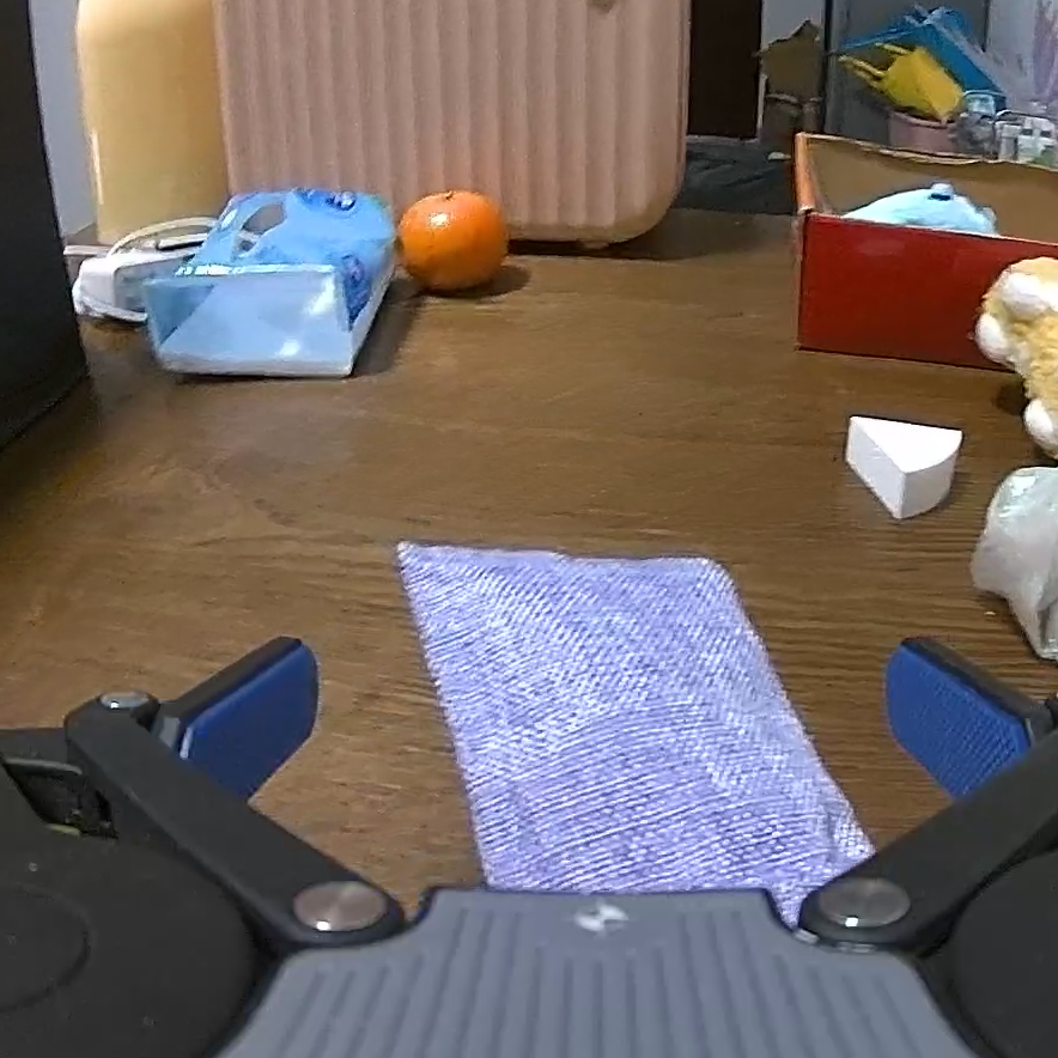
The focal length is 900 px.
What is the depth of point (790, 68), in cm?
404.5
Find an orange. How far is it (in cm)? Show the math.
Location: (453, 239)
Opposite edges: (443, 193), (463, 289)
Span in the image = sqrt((463 - 443)^2 + (289 - 193)^2) = 98 px
Actual span: about 5.6 cm
Depth = focal length * actual span / span in the image = 900 * 5.6 / 98 = 51.4 cm
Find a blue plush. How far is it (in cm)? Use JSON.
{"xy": [931, 207], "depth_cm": 39.6}
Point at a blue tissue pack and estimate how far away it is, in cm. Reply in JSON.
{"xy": [286, 283], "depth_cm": 38.2}
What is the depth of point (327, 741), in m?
0.218
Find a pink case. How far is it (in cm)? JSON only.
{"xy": [432, 29], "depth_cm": 49.2}
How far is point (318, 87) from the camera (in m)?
0.516
